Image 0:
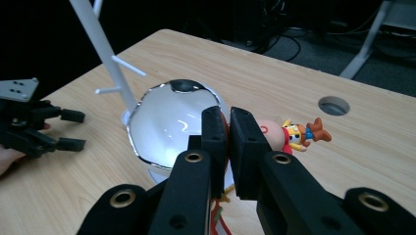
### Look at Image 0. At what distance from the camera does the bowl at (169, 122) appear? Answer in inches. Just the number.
12.7

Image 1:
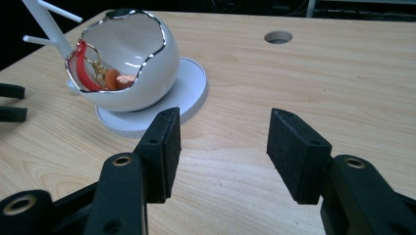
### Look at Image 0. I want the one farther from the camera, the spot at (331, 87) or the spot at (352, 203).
spot at (331, 87)

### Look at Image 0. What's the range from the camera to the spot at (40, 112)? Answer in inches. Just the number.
14.0

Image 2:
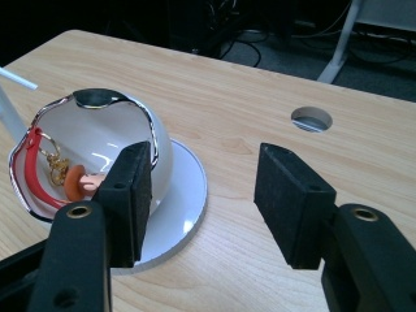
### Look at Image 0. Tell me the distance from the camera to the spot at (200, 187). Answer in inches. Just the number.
2.3

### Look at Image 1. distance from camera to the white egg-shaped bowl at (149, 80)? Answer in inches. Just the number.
9.3

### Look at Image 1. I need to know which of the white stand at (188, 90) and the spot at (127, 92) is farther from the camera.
white stand at (188, 90)

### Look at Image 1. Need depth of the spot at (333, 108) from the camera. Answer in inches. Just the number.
10.1

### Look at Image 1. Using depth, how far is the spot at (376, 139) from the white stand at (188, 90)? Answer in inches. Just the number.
8.9

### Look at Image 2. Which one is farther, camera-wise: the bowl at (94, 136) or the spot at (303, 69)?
spot at (303, 69)

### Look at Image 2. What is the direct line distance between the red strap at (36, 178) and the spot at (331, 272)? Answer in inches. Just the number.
9.2

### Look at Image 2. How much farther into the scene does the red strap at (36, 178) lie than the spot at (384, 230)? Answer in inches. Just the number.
6.4

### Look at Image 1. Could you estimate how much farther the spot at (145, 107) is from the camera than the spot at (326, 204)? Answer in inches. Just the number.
8.0

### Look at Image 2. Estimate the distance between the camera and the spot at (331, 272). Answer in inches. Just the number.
2.9

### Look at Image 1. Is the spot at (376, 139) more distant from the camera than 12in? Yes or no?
No.

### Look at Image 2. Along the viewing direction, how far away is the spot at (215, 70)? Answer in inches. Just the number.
18.0

